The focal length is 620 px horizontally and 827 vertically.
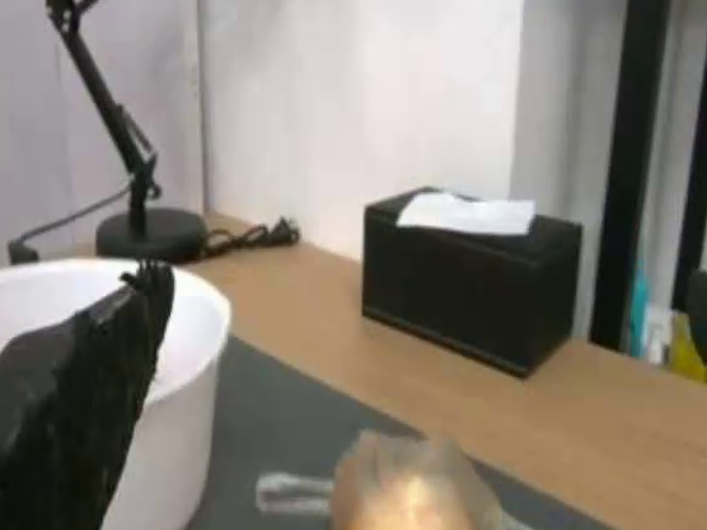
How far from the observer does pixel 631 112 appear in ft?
2.371

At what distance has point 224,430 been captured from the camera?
0.502m

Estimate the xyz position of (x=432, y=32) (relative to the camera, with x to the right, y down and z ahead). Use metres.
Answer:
(0.095, -0.206, 0.724)

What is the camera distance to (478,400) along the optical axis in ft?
1.795

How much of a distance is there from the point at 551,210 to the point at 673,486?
1.299 ft

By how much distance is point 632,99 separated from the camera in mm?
720

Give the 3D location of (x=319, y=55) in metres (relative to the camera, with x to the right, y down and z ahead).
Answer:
(-0.044, -0.213, 0.839)

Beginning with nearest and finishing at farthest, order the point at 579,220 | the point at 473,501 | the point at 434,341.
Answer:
the point at 473,501
the point at 434,341
the point at 579,220

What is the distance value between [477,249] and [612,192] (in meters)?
0.280

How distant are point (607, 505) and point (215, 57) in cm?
76.6

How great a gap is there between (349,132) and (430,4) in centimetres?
17.2

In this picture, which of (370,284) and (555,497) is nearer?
(555,497)

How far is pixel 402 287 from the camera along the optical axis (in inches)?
25.41

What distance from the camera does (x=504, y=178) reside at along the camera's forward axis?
0.700 meters

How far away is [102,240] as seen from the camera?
2.691 feet

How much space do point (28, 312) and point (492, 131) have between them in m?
0.484

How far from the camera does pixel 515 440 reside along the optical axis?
49.7 cm

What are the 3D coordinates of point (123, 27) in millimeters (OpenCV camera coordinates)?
(-379, -295, 1038)

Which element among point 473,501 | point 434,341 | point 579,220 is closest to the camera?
point 473,501

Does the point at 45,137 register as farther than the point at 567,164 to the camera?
Yes

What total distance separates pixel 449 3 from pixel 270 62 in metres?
0.299

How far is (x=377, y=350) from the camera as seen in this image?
0.623 metres

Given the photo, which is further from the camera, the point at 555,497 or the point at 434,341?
the point at 434,341
